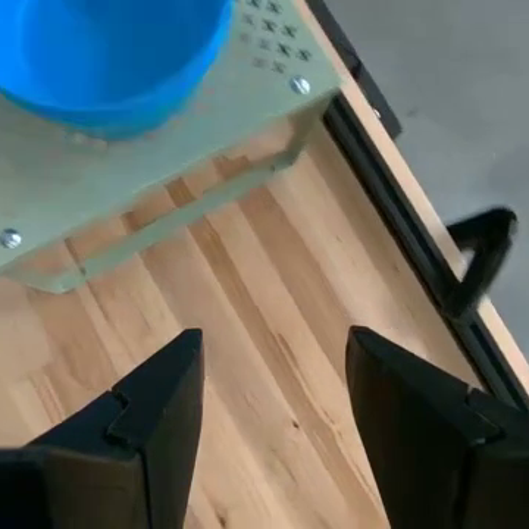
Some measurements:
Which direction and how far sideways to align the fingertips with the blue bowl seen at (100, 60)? 7.7cm left
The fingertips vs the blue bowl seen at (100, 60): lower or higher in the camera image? lower
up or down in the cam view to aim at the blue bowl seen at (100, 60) up
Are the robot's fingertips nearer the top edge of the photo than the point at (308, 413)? yes
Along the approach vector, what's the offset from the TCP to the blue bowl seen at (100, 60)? 15.9cm
